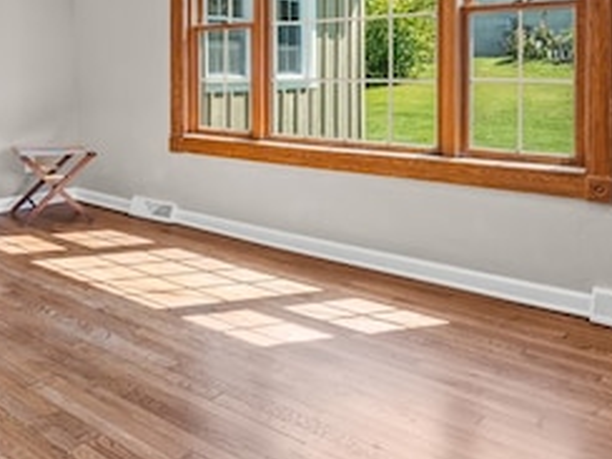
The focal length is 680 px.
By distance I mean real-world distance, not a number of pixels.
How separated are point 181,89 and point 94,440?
303 centimetres

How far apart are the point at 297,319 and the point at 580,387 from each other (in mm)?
1014

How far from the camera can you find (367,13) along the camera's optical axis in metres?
3.90

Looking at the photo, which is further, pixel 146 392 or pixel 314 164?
pixel 314 164

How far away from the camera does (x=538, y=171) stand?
3.41m

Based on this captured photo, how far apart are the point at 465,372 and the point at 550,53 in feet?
5.20

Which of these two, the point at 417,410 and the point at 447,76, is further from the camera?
the point at 447,76

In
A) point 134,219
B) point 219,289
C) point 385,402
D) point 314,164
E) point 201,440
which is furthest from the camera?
point 134,219

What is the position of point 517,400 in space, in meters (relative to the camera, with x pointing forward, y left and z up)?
(2.54, -0.62, -0.51)

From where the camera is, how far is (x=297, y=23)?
4226mm

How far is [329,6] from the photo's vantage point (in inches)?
160

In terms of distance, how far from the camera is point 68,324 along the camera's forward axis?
9.20ft

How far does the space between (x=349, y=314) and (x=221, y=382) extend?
0.91m

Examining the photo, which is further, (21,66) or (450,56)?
(21,66)

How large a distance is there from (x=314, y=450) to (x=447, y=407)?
54cm

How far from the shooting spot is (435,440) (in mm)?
2232

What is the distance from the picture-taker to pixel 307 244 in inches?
163

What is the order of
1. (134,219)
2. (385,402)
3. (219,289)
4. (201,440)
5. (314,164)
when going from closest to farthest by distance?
1. (201,440)
2. (385,402)
3. (219,289)
4. (314,164)
5. (134,219)

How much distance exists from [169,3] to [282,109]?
1.11 metres

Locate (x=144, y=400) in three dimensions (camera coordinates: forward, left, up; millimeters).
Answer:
(2252, 536, -545)

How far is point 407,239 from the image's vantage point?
381 cm

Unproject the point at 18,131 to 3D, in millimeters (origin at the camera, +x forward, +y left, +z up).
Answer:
(4782, 2171, 718)

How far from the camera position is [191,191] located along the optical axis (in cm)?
464
